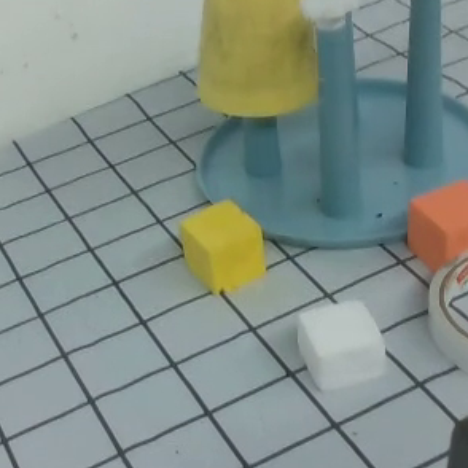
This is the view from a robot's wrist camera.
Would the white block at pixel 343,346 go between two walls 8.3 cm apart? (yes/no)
yes
